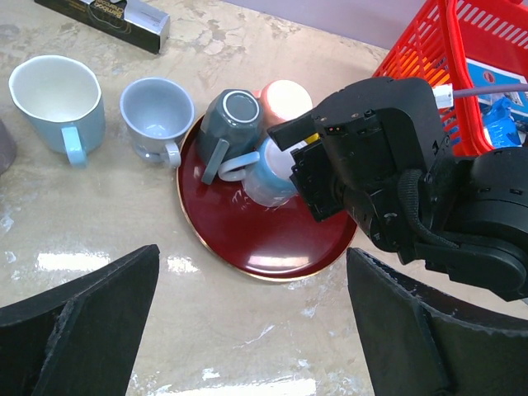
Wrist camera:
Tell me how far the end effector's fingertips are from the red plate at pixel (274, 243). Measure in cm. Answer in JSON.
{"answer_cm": 34}
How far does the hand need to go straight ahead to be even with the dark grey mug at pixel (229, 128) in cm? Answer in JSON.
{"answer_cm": 25}
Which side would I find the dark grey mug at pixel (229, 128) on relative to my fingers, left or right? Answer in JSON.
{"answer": "left"}
